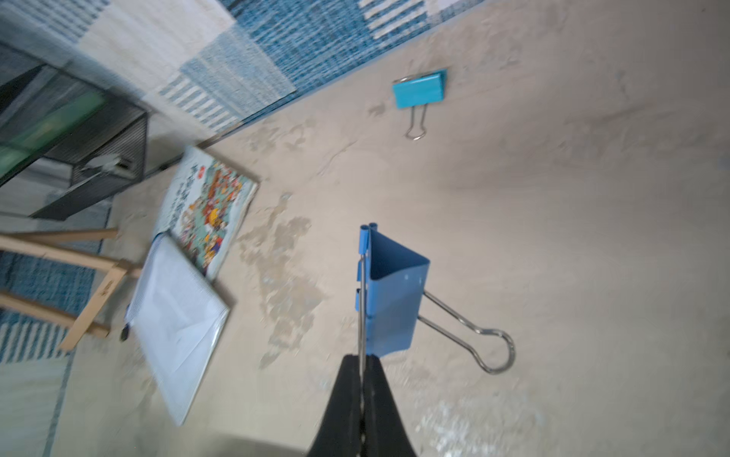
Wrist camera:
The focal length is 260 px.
How far away from the viewer does the surface at x=150, y=302 sit? Measure in inches. Answer: 17.7 inches.
How far away from the viewer does the surface at x=453, y=200 sit? Measure in inches. Answer: 9.8 inches.
How far away from the viewer does the surface at x=441, y=38 sit? Measure in inches. Answer: 11.6 inches.
How far away from the viewer does the surface at x=239, y=46 sit? Measure in inches. Answer: 13.7 inches.
How far away from the viewer does the surface at x=276, y=357 sit? Measure in inches. Answer: 11.9 inches.
